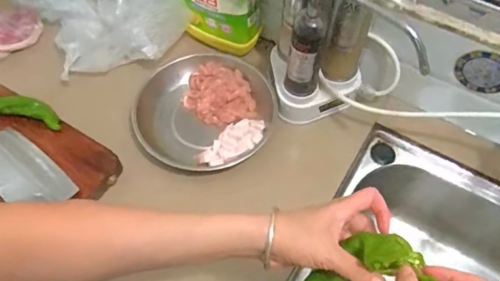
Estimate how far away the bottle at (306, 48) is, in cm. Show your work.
Endpoints: (313, 0), (298, 96)
Actual size ≈ 14.0 cm
Apparent size = √((313 - 298)² + (96 - 0)²) = 97 px
Focal length ≈ 420 px
Distance from the camera = focal length · actual size / apparent size = 420 · 14.0 / 97 = 60.6 cm
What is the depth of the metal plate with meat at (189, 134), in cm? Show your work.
Endpoints: (130, 112), (274, 112)
Actual size ≈ 23.9 cm
Apparent size = 274 - 130 = 144 px
Distance from the camera = focal length · actual size / apparent size = 420 · 23.9 / 144 = 69.7 cm
